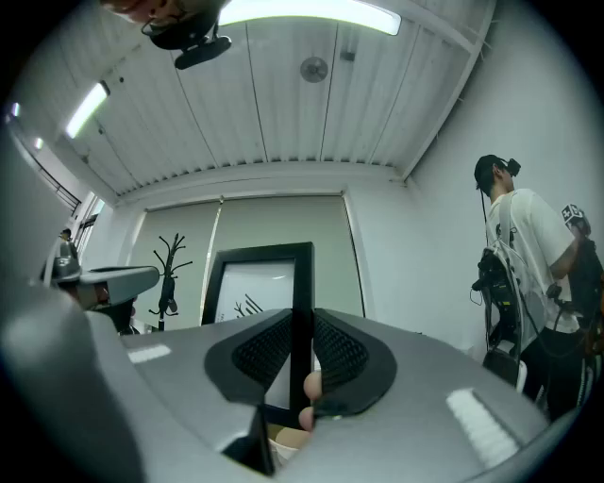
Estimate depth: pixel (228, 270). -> 131 mm
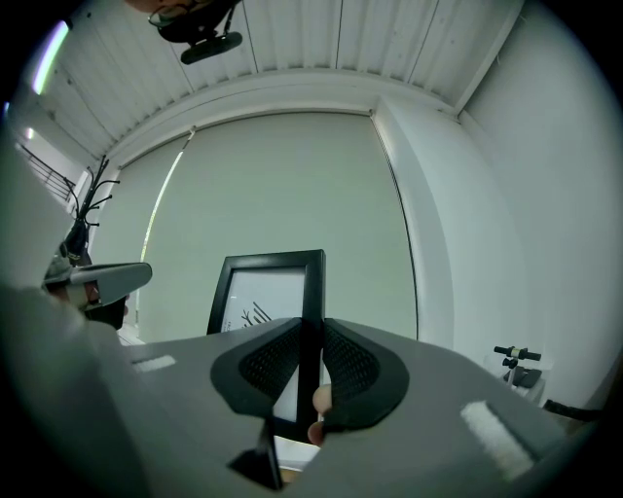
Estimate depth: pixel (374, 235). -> 701 mm
